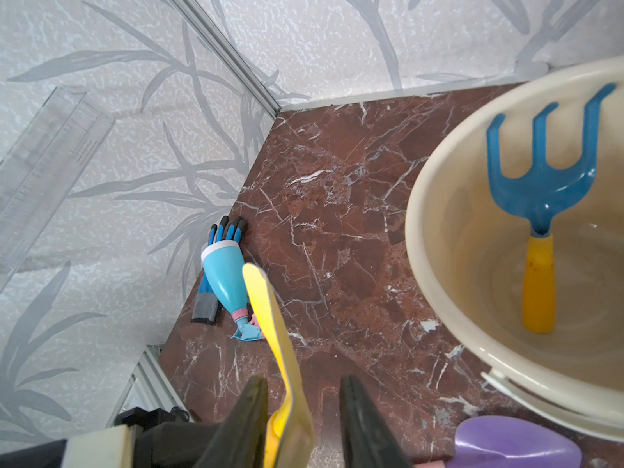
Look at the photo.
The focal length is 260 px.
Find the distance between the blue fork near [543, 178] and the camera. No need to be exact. around 23 centimetres
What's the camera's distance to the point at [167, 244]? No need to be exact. around 67 centimetres
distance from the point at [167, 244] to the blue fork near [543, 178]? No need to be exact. around 73 centimetres
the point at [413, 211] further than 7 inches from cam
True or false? true
